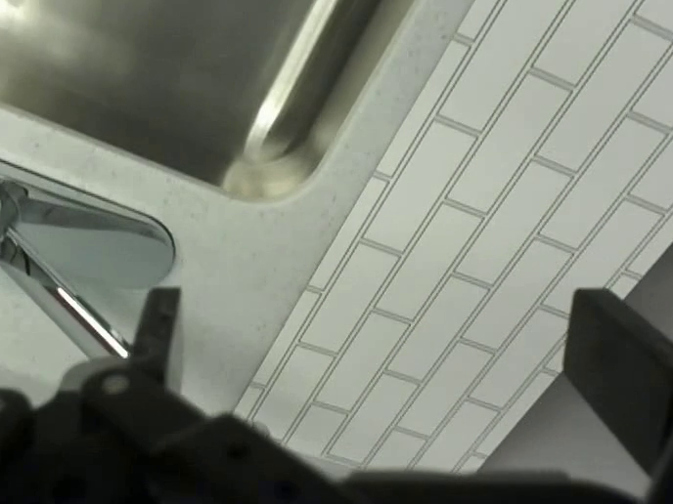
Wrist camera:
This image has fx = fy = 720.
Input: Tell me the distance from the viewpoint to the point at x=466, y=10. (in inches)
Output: Roughly 17.1 inches from the viewpoint.
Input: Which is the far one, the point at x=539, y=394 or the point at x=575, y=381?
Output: The point at x=539, y=394 is more distant.
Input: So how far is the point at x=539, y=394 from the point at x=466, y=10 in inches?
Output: About 12.6 inches apart.
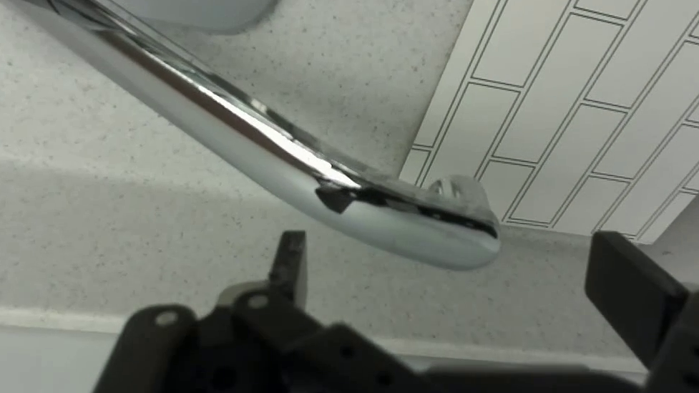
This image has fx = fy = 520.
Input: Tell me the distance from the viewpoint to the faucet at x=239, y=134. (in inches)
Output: Roughly 6.6 inches from the viewpoint.
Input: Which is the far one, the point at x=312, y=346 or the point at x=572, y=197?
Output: The point at x=572, y=197 is more distant.
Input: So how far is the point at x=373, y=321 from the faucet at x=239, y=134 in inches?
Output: About 6.3 inches apart.
